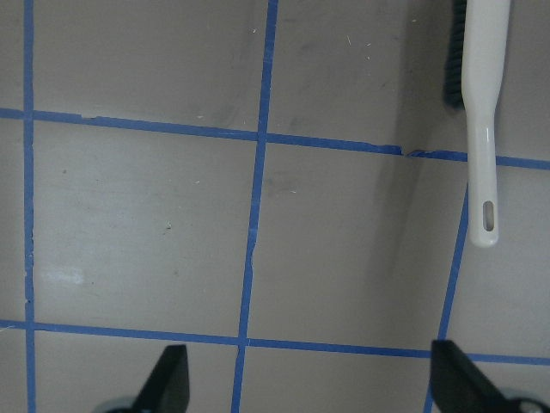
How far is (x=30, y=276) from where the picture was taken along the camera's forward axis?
44.8 cm

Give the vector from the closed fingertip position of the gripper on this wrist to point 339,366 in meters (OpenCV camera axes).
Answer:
(0.064, 0.135, 0.323)

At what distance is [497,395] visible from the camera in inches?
4.37

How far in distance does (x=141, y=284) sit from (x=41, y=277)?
11.1 cm

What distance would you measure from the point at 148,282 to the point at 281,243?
0.158 meters

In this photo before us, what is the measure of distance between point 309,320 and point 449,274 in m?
0.172

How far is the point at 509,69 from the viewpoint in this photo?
0.422 m

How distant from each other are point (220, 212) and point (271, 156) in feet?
0.275

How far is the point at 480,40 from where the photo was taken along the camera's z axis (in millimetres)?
366

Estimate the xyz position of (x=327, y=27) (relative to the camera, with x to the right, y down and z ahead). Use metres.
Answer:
(0.053, -0.185, 0.408)

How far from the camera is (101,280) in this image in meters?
0.452

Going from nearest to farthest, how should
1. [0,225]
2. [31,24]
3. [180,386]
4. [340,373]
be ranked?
[180,386], [31,24], [0,225], [340,373]

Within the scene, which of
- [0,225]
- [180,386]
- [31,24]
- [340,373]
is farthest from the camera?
[340,373]

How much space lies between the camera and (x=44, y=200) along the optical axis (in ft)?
1.416

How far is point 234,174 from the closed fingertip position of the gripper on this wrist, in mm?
295

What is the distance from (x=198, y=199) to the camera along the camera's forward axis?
43.7 cm

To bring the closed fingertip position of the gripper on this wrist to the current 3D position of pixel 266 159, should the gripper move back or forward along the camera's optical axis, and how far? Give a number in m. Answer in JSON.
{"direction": "forward", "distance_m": 0.271}

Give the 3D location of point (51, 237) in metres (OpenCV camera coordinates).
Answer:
(-0.248, 0.033, 0.440)

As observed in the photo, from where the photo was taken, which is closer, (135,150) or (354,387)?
(135,150)

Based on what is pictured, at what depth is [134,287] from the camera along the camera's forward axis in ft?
1.492

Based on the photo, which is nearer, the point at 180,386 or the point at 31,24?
the point at 180,386

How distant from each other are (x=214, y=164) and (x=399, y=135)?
202 millimetres

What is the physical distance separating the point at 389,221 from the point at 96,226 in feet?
1.070

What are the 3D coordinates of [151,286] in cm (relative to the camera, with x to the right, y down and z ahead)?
(-14.2, 9.0, 45.5)

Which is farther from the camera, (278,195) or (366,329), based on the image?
(366,329)

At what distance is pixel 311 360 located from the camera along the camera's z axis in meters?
0.481

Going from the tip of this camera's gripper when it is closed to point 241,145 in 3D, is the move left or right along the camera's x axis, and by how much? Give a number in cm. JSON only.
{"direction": "left", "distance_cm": 5.0}
